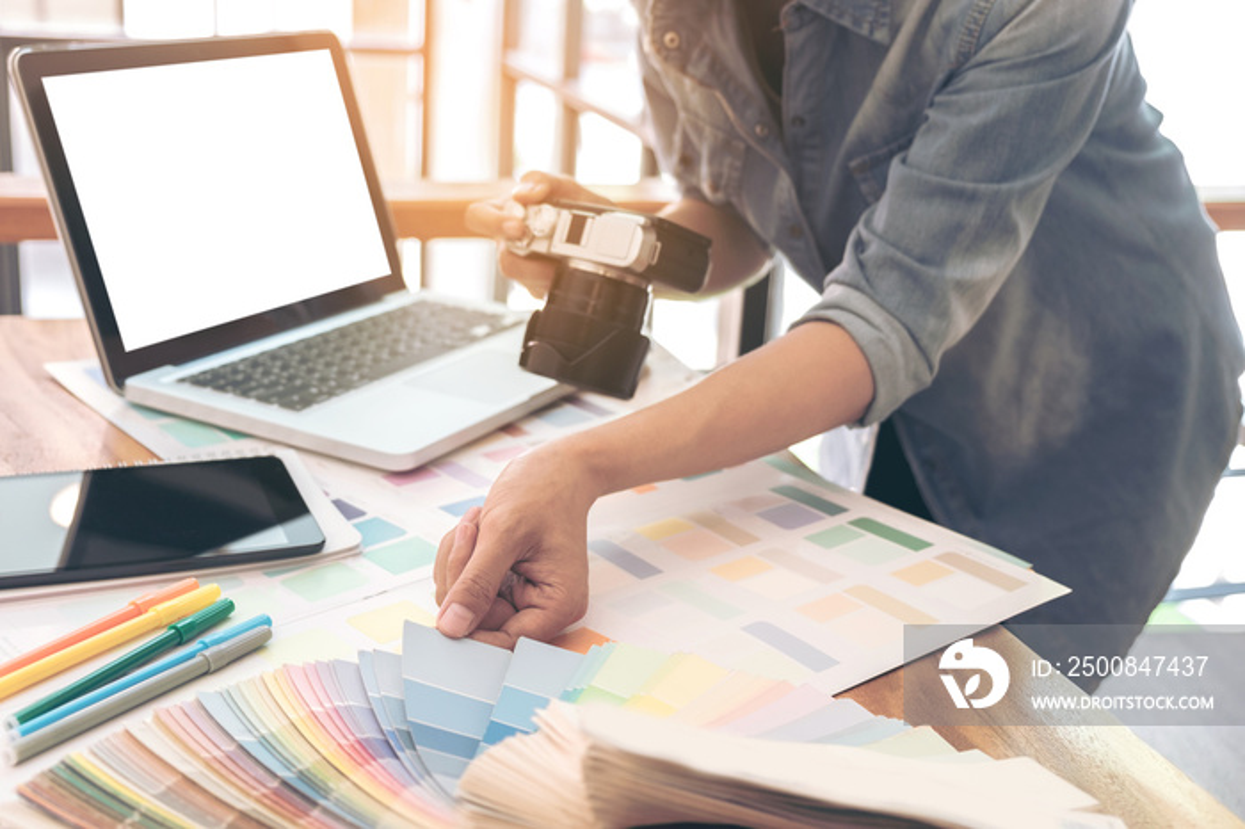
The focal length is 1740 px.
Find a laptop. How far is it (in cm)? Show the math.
Position in the image: (257, 251)
Endpoints: (32, 48), (459, 443)
Span in pixels = √((459 − 32)² + (443 − 48)²) = 582 px
True span ≈ 37.8 cm
Depth = focal length × true span ÷ span in pixels = 1740 × 37.8 ÷ 582 = 113.0 cm
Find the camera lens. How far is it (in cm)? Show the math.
Position in the image: (589, 333)
Endpoints: (573, 265), (603, 394)
Span in pixels = √((603 − 573)² + (394 − 265)²) = 132 px
True span ≈ 8.1 cm
Depth = focal length × true span ÷ span in pixels = 1740 × 8.1 ÷ 132 = 106.8 cm
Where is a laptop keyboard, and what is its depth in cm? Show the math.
Position in the image: (353, 354)
Endpoints: (182, 379), (509, 315)
Span in pixels = √((509 − 182)² + (379 − 315)²) = 333 px
True span ≈ 22.4 cm
Depth = focal length × true span ÷ span in pixels = 1740 × 22.4 ÷ 333 = 117.0 cm
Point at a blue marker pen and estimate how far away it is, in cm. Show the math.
Position in the image: (143, 675)
Endpoints: (15, 733), (267, 616)
Span in pixels = √((267 − 15)² + (733 − 616)²) = 278 px
True span ≈ 13.5 cm
Depth = focal length × true span ÷ span in pixels = 1740 × 13.5 ÷ 278 = 84.5 cm
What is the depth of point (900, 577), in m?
0.95
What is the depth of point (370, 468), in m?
1.06
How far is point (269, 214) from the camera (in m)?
1.17
